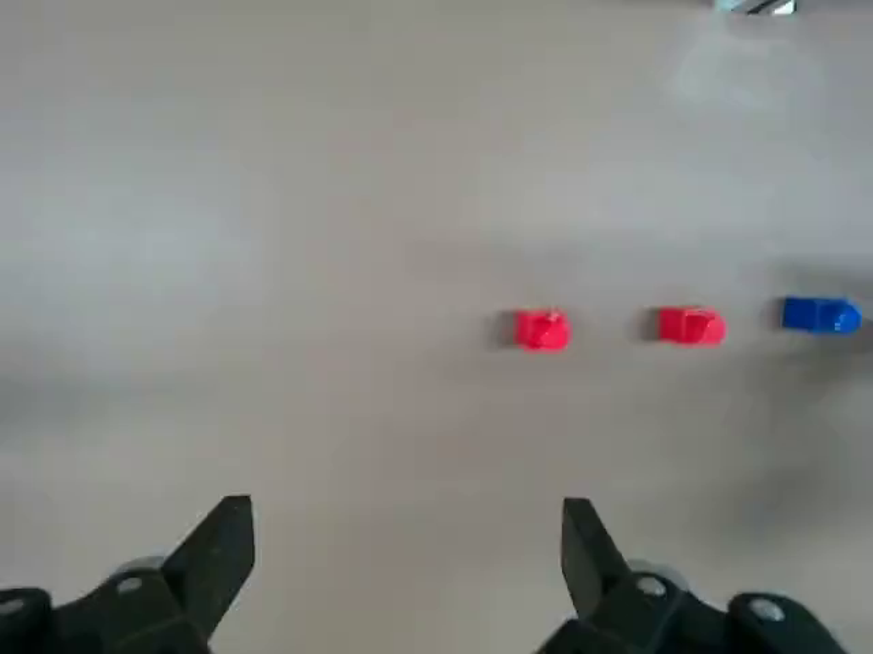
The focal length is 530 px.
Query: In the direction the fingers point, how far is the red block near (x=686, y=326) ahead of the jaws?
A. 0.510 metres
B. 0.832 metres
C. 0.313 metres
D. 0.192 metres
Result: C.
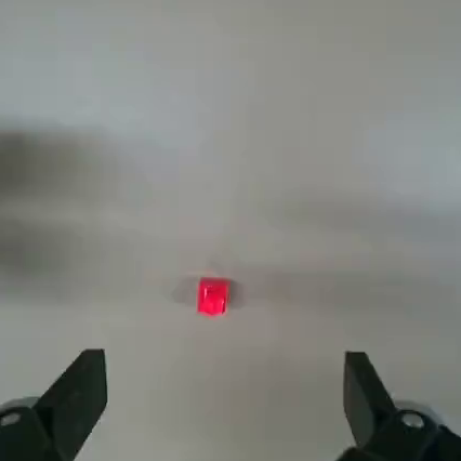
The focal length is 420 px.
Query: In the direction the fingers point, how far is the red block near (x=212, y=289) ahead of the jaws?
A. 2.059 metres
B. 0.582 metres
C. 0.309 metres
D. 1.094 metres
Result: C.
